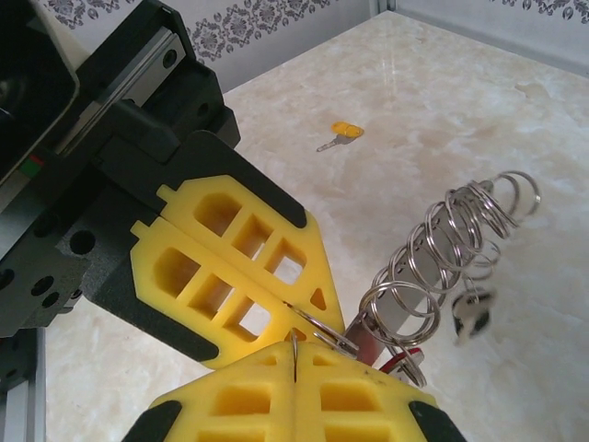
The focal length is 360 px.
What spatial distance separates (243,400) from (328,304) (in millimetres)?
41

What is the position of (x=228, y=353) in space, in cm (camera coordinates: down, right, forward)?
(3.4, -1.7, 9.6)

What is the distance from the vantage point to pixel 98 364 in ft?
1.170

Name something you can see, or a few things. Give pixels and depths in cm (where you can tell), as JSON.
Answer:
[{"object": "keyring", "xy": [442, 253]}, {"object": "yellow-tagged key", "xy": [340, 135], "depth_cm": 48.8}, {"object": "silver key", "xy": [469, 318]}]

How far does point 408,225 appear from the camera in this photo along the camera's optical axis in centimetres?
37.0

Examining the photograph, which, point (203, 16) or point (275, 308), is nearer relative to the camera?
point (275, 308)

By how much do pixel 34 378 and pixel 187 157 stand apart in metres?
0.402

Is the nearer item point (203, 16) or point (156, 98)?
point (156, 98)

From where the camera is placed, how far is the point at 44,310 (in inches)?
4.43

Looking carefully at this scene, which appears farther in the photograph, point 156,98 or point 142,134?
point 156,98

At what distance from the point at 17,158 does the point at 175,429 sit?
61 mm

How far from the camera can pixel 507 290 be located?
0.303 meters

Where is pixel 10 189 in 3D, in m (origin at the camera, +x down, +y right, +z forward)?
(-0.009, -0.071, 0.090)

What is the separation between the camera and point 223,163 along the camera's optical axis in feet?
0.319

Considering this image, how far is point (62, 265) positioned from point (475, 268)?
317 millimetres

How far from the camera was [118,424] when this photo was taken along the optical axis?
0.313 m

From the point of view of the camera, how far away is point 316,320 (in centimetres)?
10.3

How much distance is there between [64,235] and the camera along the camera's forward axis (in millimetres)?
95
